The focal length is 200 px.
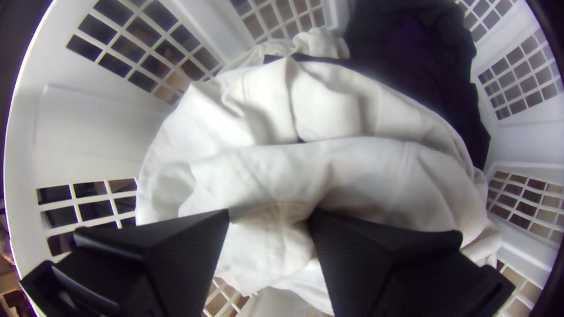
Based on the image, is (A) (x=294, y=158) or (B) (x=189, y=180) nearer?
(A) (x=294, y=158)

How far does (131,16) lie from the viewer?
0.103 metres

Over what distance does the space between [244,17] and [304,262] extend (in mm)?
217

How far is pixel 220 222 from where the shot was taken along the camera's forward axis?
0.303ft

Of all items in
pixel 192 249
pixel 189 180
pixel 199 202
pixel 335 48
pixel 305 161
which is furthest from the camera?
pixel 335 48

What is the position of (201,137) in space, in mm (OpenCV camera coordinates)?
(-45, -17, 132)

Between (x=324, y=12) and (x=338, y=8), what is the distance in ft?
0.065

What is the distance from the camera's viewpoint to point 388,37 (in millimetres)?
160

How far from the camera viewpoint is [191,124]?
134 millimetres

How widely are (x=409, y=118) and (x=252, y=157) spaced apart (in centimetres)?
9.0

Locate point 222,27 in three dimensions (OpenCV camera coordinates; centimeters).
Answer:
(-4.5, -13.3, 16.5)

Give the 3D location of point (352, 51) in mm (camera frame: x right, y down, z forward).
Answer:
(100, -131, 199)

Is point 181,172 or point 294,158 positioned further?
point 181,172

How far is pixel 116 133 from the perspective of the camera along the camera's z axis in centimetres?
16.6

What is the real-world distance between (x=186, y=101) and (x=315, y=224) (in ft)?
0.385

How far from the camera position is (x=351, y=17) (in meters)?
0.188

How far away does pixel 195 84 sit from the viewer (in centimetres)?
13.1

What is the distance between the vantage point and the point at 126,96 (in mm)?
164

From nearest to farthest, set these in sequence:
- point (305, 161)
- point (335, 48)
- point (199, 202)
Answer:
point (305, 161)
point (199, 202)
point (335, 48)

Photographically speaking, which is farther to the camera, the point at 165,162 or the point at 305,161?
the point at 165,162

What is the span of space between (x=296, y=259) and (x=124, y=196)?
170mm

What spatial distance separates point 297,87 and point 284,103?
12 mm

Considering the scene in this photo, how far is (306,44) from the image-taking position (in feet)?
0.559
